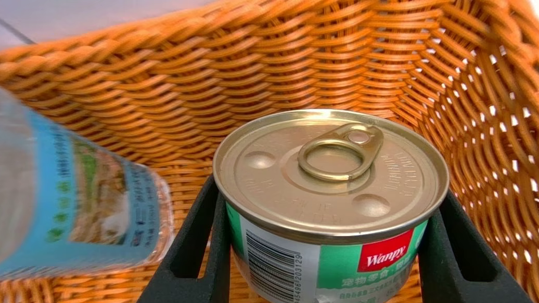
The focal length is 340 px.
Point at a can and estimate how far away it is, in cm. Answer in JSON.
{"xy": [330, 208], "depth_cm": 9.0}
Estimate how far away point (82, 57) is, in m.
0.15
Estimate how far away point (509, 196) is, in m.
0.14
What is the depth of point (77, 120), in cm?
17.8
